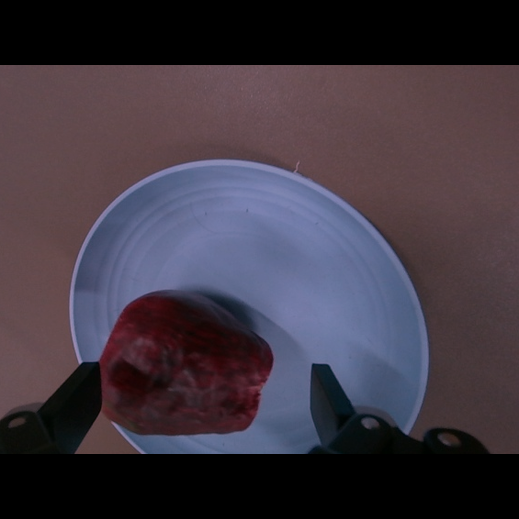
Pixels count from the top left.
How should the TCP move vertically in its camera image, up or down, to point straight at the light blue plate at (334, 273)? up
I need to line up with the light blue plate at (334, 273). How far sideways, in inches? right by 2.6
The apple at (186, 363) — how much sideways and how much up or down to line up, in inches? left by 0.3 / up by 0.7
